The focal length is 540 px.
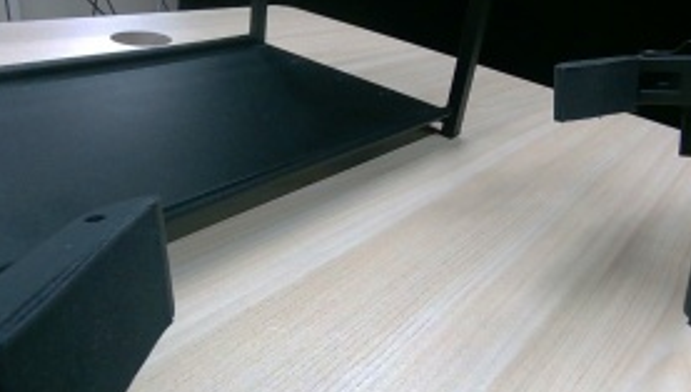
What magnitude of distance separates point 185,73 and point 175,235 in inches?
7.51

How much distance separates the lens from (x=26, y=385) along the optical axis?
5.8 cm

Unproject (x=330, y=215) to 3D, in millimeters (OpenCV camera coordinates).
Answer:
(-7, 10, 269)

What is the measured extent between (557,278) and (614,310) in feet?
0.091

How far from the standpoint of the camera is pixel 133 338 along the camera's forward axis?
80 millimetres

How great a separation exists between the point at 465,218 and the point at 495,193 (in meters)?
0.041

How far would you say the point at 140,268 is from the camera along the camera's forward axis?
0.268 feet

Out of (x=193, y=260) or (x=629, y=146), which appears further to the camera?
(x=629, y=146)

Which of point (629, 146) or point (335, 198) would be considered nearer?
point (335, 198)

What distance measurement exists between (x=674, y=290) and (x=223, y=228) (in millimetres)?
212

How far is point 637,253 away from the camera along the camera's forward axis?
27.3 centimetres

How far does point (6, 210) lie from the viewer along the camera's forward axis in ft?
0.744

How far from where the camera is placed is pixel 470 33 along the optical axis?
323 millimetres

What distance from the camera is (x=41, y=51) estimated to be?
1.397 feet

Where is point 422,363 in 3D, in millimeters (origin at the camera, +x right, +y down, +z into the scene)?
(27, 58, 191)

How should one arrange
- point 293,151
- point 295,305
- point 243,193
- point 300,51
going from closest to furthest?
point 295,305 → point 243,193 → point 293,151 → point 300,51

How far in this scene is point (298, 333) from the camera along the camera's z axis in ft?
0.646

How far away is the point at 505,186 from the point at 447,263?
0.331ft

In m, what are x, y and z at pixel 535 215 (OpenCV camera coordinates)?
(0.106, 0.011, 0.296)

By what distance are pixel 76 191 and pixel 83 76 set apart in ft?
0.484

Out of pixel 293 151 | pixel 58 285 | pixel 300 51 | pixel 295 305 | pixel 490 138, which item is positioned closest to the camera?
pixel 58 285

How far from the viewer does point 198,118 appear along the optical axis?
1.069 feet

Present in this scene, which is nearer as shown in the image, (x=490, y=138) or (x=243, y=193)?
(x=243, y=193)
